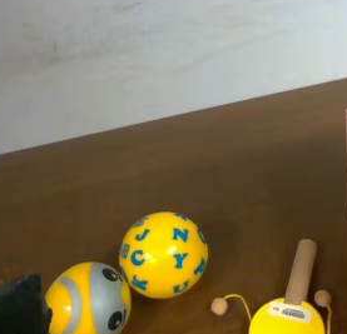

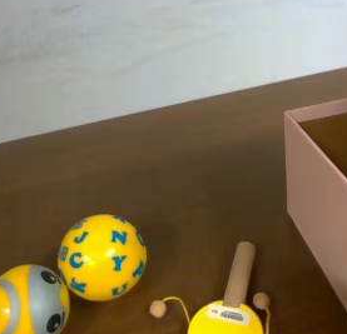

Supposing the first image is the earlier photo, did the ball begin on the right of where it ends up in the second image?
yes
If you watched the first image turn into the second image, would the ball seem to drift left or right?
left
